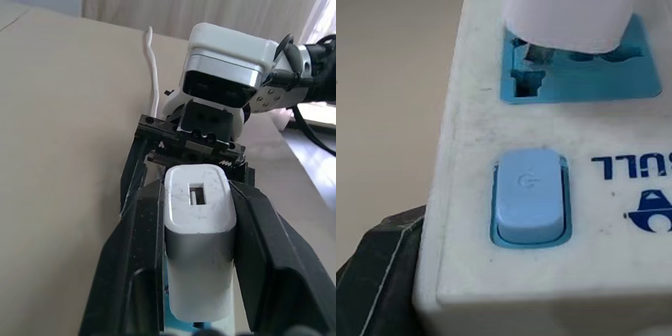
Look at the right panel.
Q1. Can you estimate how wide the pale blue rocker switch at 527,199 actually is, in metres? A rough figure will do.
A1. ~0.01 meters.

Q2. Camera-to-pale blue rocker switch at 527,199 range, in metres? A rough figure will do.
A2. ~0.08 meters.

